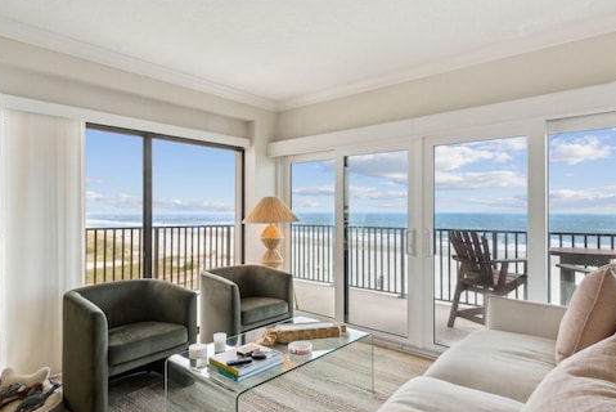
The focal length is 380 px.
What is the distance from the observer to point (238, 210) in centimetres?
452

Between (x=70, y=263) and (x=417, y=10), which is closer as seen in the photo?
(x=417, y=10)

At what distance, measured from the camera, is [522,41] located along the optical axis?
2926mm

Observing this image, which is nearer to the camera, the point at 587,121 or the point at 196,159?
the point at 587,121

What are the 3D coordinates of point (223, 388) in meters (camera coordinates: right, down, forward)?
(-0.43, 0.91, 1.90)

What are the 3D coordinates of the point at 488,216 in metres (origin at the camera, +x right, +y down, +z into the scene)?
(1.48, 0.09, 3.21)

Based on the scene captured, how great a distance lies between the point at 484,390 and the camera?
1728mm

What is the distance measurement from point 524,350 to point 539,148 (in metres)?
1.56

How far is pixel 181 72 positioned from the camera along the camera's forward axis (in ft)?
11.7

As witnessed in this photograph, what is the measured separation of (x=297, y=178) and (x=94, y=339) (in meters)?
2.82

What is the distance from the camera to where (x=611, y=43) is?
2656 millimetres

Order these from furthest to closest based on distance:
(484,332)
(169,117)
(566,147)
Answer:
(169,117) > (566,147) > (484,332)

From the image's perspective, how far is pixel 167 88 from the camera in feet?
11.7

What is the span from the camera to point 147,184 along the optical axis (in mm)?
3645

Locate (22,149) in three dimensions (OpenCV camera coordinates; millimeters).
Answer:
(-2123, -416, 2778)

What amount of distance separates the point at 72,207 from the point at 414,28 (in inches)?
116

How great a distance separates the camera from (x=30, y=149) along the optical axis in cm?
281

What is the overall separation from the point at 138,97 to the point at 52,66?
767 mm

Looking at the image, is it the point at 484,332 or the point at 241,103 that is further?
the point at 241,103

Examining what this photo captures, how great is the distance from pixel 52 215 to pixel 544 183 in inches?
148

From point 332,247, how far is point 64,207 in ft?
8.29

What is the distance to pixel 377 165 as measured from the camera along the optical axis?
3837 millimetres

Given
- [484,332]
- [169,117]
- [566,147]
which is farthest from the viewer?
[169,117]
